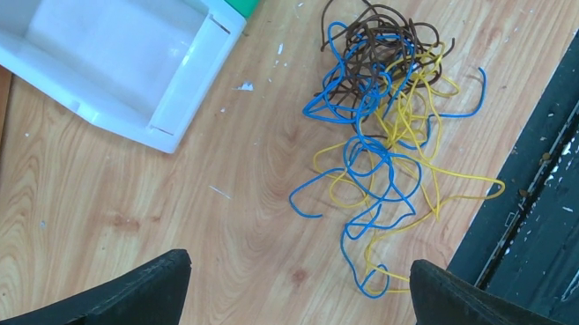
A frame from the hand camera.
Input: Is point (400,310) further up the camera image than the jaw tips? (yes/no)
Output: No
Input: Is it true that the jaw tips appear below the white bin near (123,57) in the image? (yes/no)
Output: Yes
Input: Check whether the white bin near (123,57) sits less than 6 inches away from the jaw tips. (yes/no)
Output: No
